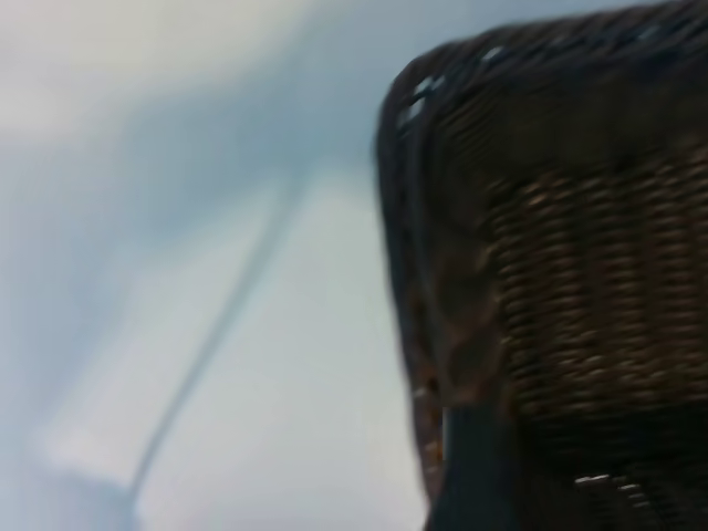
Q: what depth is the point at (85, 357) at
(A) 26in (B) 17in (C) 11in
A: C
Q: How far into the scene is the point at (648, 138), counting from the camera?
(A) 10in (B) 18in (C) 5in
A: A
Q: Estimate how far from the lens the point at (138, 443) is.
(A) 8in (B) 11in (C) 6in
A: B
